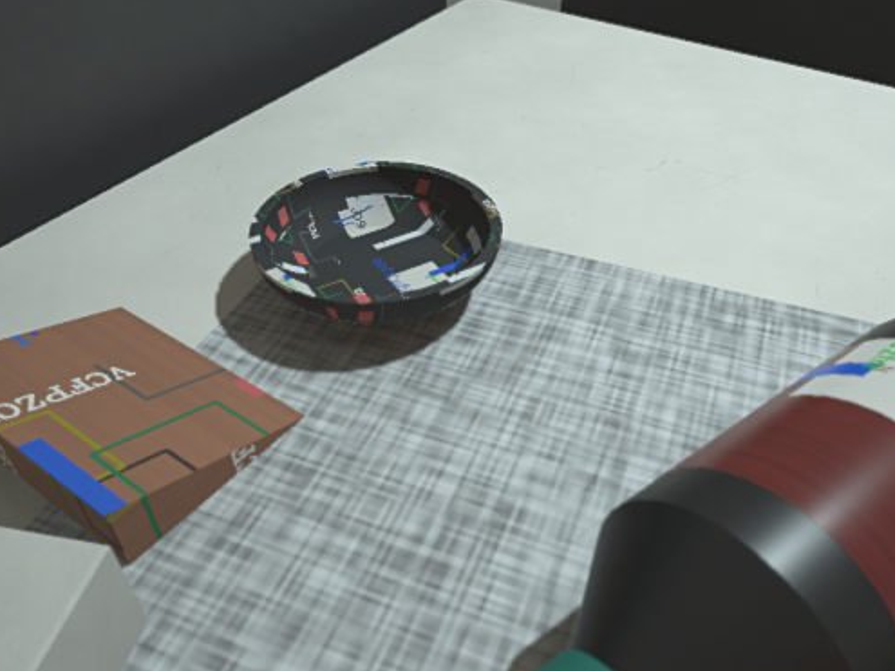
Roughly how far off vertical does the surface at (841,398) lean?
~65°
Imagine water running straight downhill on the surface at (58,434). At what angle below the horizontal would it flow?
~18°
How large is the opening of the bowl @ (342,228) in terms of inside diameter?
~7.5 cm
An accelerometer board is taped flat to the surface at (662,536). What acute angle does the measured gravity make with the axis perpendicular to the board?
~45°
